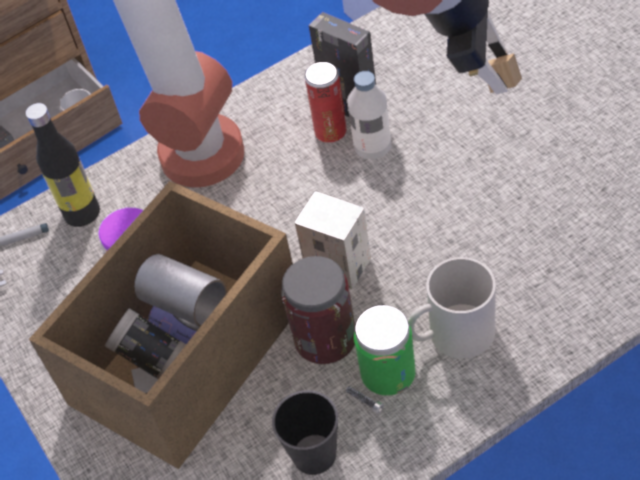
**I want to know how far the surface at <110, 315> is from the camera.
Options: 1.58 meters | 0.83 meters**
1.58 meters

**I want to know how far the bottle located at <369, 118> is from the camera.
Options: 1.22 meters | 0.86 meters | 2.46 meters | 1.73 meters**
1.73 meters

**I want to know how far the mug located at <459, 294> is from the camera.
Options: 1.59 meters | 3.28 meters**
1.59 meters

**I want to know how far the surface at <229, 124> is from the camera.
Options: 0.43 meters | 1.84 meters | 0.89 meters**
1.84 meters

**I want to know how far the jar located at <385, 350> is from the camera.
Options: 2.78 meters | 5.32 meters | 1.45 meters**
1.45 meters

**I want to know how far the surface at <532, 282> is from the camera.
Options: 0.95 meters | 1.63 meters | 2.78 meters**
1.63 meters

